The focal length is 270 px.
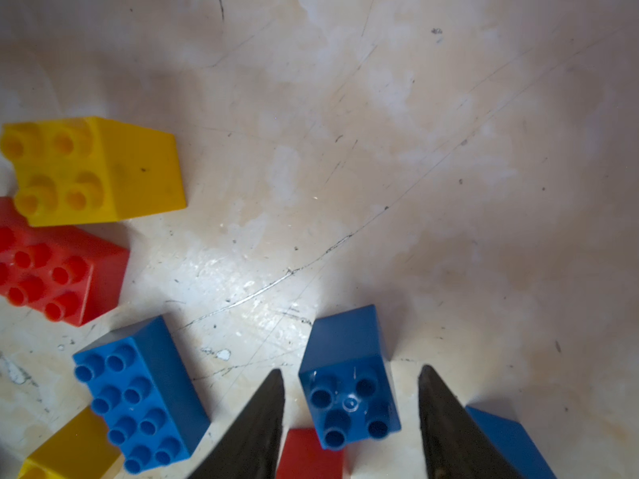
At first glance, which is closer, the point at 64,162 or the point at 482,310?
the point at 64,162

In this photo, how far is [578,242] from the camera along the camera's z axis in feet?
0.37

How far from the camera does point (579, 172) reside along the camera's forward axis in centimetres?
10.7

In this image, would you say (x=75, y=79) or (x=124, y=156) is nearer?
(x=124, y=156)

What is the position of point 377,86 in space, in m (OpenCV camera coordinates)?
(0.025, -0.061, 0.112)

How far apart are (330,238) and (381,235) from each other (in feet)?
0.08

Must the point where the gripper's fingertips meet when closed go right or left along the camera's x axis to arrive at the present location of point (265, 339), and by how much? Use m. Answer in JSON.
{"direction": "left", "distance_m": 0.038}

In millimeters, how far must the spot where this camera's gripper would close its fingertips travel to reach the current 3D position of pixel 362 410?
12

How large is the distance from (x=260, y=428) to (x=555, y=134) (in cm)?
15.2

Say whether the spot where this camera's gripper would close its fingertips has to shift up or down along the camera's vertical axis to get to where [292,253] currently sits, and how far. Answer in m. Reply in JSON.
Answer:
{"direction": "up", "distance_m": 0.043}

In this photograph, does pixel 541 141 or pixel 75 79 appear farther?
pixel 75 79

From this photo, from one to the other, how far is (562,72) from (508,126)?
2.9 cm

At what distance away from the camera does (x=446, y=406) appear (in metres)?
0.07

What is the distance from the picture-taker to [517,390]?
0.13m

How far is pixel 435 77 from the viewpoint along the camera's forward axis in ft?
0.36

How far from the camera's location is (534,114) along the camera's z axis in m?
0.10

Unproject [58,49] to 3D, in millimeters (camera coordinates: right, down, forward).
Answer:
(-113, -77, 128)

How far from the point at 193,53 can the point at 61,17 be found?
0.190 ft

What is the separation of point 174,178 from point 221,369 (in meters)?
0.09

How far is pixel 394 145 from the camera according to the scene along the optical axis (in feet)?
0.38

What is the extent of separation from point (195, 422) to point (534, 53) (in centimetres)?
22.5

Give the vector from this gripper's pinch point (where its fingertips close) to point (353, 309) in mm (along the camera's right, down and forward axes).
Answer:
(7, -17, 37)

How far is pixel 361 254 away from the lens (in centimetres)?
12.7

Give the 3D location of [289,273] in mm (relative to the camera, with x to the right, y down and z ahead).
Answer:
(-14, 15, 134)

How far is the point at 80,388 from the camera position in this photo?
0.16m
